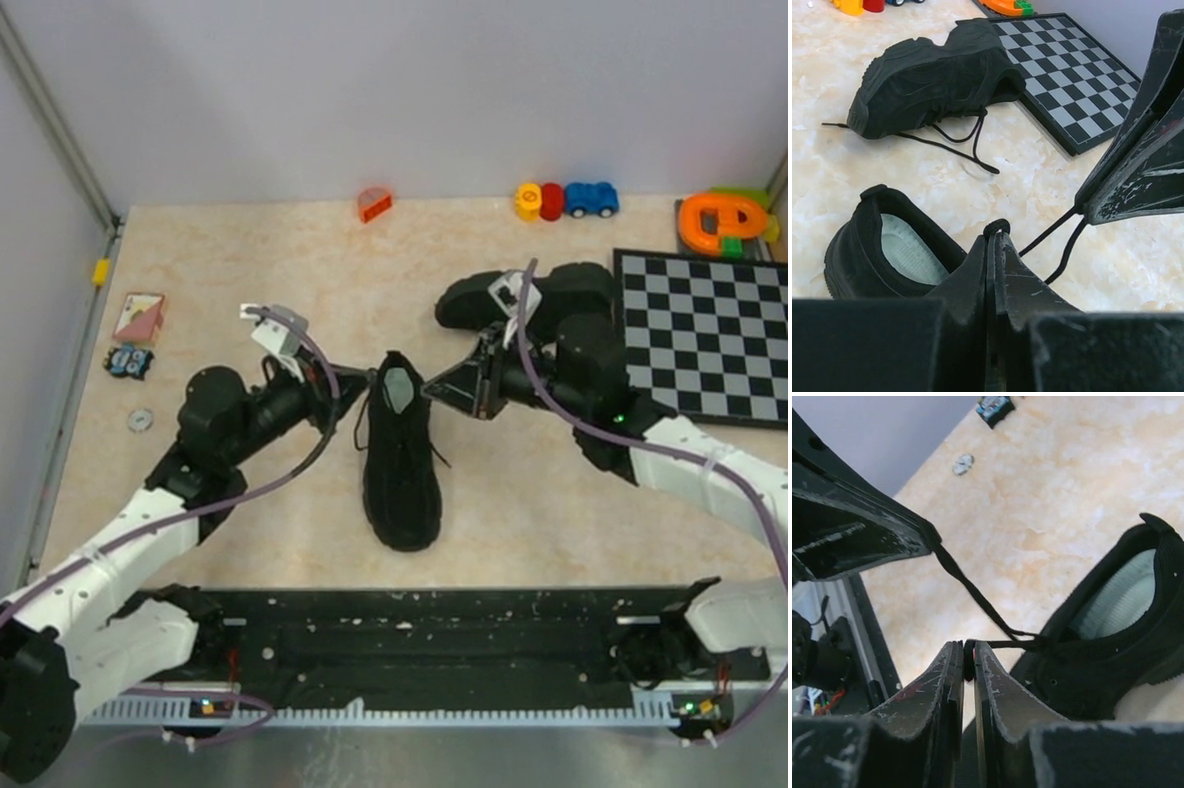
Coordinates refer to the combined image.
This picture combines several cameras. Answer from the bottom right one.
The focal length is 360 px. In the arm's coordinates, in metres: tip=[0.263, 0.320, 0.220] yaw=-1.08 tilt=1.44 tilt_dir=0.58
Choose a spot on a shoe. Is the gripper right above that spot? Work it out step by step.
Shoe: at (1139, 621)
Going straight down, the gripper lands at: (1111, 731)
Gap right in the picture ≈ 0.053 m
Gap up in the picture ≈ 0.046 m
Picture right, in the arm's axes = (cos(yaw), sin(yaw)) = (cos(-1.08), sin(-1.08)) = (0.471, -0.882)
Picture up, in the arm's axes = (-sin(yaw), cos(yaw)) = (0.882, 0.471)
Move = gap right × picture right + gap up × picture up = 0.053 × (0.471, -0.882) + 0.046 × (0.882, 0.471) = (0.066, -0.025) m
New position = tip + move = (0.263, 0.320) + (0.066, -0.025) = (0.329, 0.295) m
Length of the move = √(0.066² + (-0.025)²) = 0.071 m
Lined up (within 0.02 m)? 0.071 ≥ 0.02, so no
